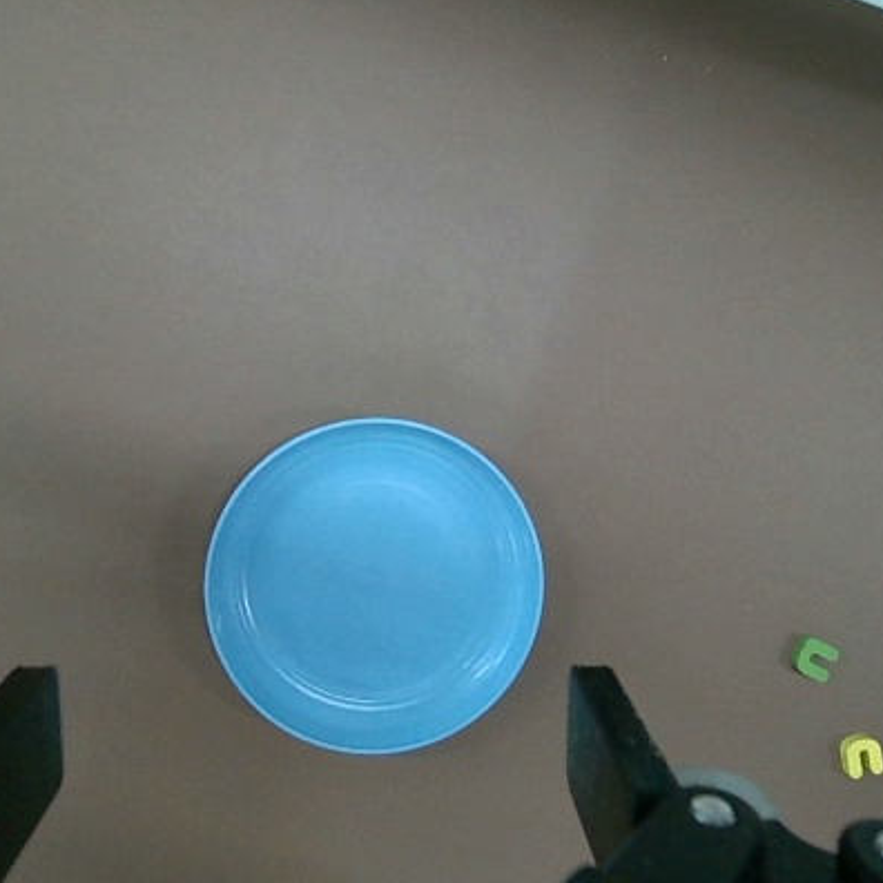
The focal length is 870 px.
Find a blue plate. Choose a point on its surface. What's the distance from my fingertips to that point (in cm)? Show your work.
Where the fingertips would meet: pixel (316, 684), depth ≈ 16.4 cm
Blue plate: pixel (375, 554), depth ≈ 52.1 cm
Ahead = object depth − fingertip depth = 52.1 − 16.4 = 35.7 cm
Right of the fingertips ≈ 1.4 cm
Down from the fingertips ≈ 5.6 cm
Total distance = √(ahead² + right² + down²) = √(35.7² + 1.4² + 5.6²) = 36.2 cm
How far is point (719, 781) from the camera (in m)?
0.542
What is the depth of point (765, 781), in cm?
54.5
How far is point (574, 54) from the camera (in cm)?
52.9
